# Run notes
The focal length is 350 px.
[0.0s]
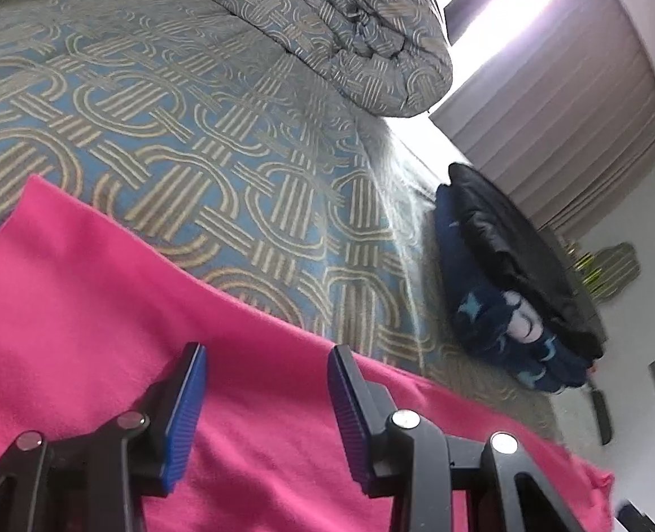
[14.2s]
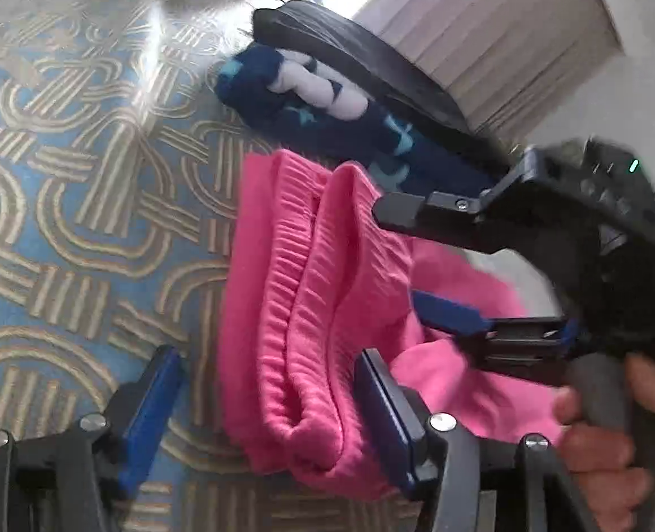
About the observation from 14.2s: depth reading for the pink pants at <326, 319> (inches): 4.7
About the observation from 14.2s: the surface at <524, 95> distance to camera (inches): 84.6
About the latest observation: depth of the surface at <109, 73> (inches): 6.1
